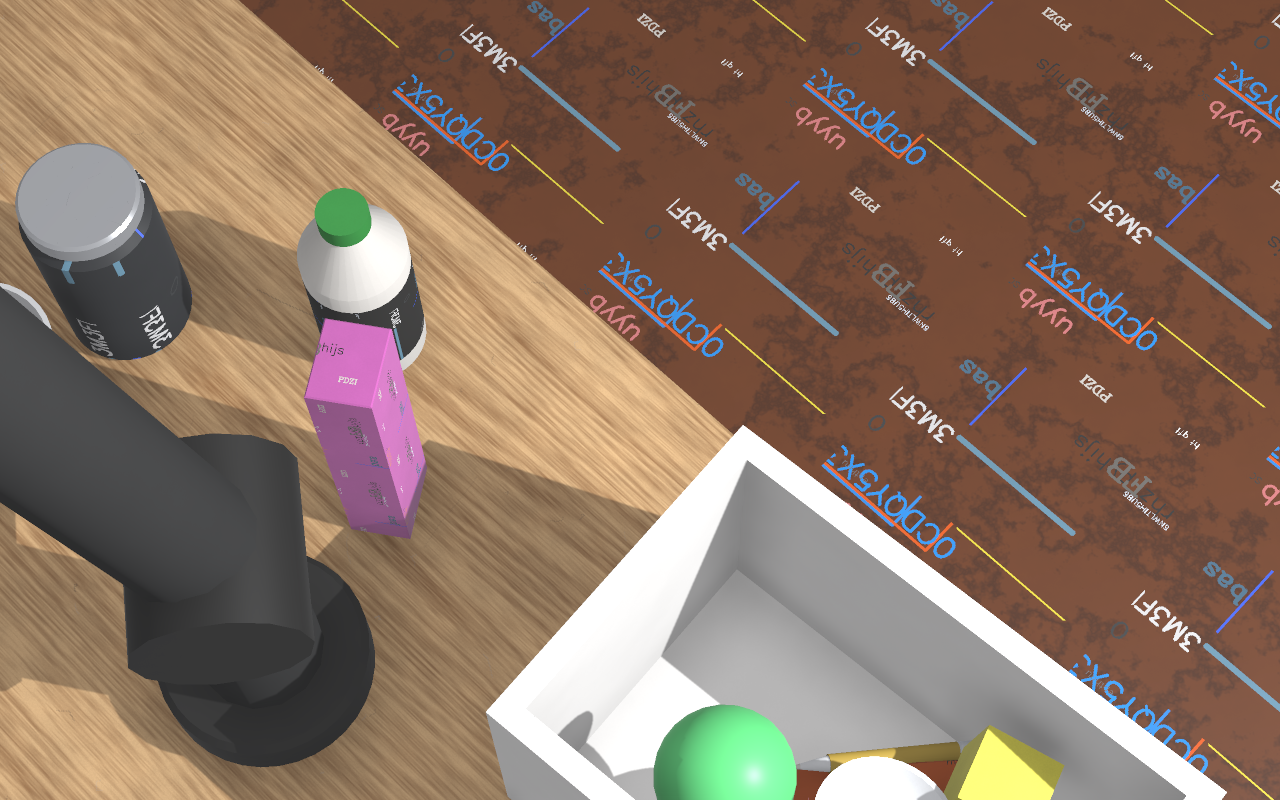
<question>what is distance of the pen at pixel (895, 754) to the camera
[feet] Round it.</question>
<answer>The depth is 4 feet.</answer>
<question>What is the depth value of the bottle at pixel (361, 270) in feet? Round it.</question>
<answer>That's 4 feet.</answer>
<question>Find the distance between point (74, 478) and the camera. [feet] Round it.</question>
<answer>Close to 3 feet.</answer>
<question>Does the jar at pixel (103, 250) lie beyond 6.8 feet of the camera?</question>
<answer>nope</answer>
